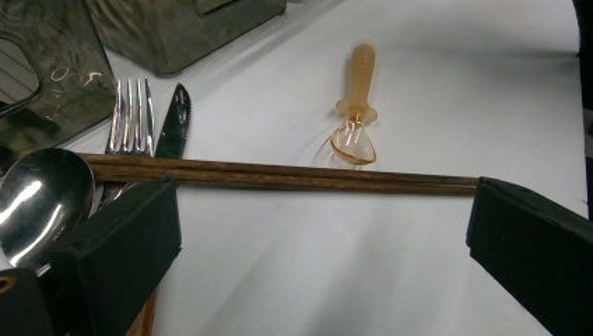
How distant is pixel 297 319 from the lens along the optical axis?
4.77 inches

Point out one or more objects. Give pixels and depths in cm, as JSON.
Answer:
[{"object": "wooden chopsticks", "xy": [280, 174], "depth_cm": 15.7}, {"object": "fork", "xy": [132, 116], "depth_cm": 17.7}, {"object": "knife", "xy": [174, 126], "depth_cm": 17.6}, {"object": "spoon", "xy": [42, 195], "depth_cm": 12.5}]

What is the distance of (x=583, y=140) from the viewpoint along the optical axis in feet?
0.71

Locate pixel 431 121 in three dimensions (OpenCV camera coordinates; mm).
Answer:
(95, -33, 212)

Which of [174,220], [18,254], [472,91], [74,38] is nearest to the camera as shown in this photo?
[174,220]

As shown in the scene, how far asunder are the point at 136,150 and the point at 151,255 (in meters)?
0.11

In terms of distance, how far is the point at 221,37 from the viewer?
0.748 ft

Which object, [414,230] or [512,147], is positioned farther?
[512,147]

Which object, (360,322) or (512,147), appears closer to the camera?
(360,322)

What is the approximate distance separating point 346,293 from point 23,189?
0.467 ft

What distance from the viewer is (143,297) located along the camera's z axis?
6.9cm

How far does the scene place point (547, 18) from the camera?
0.36m

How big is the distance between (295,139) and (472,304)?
122mm

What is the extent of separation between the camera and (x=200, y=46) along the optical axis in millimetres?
215

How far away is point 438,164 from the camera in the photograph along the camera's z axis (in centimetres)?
18.6

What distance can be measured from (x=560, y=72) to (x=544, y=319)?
30.9 centimetres

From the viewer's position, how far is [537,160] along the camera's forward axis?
19.9 cm

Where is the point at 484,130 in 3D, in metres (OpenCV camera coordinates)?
(0.133, -0.026, 0.213)
